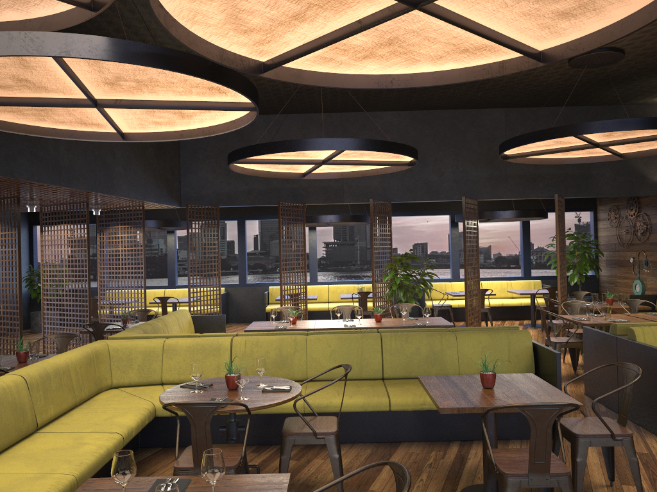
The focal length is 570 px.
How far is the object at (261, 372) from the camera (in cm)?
425.0
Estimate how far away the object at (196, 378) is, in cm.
410.0
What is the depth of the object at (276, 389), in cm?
411.1
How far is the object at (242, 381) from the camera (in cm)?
387.5
